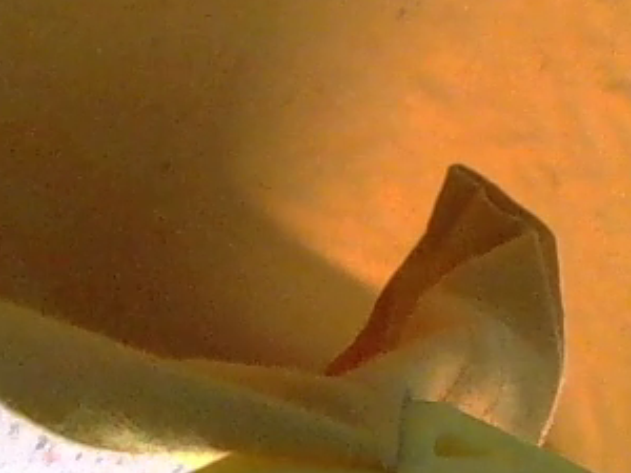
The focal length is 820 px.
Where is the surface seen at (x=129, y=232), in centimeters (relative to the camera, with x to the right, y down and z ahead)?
(-5.6, -0.2, 25.4)

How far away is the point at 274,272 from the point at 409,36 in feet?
0.31

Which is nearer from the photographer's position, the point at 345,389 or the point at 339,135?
the point at 345,389

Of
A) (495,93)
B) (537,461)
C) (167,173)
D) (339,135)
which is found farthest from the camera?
(495,93)

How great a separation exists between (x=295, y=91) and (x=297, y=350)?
9.4cm

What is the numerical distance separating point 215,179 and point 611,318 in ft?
0.74

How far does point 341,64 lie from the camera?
0.27 metres

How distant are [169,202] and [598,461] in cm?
28.4

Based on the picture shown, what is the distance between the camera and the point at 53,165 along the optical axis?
0.24 meters

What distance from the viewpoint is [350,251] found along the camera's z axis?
29.9 centimetres

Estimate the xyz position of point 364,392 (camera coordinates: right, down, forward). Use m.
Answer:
(0.006, 0.019, 0.105)

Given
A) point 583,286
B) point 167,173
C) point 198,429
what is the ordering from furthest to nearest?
1. point 583,286
2. point 167,173
3. point 198,429

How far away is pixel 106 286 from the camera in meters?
0.26

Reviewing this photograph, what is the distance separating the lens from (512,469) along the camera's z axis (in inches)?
2.95

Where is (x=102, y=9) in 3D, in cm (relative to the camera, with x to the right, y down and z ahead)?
(-5.9, -6.4, 22.8)

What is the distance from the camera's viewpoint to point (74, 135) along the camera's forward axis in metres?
0.24

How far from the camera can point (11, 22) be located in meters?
0.22

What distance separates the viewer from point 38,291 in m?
0.25

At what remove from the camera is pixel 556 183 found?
346 millimetres

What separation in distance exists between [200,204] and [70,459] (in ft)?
0.29

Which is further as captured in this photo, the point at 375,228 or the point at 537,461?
the point at 375,228

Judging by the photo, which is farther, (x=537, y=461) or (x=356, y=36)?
(x=356, y=36)

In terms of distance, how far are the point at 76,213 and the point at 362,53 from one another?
10.7 centimetres
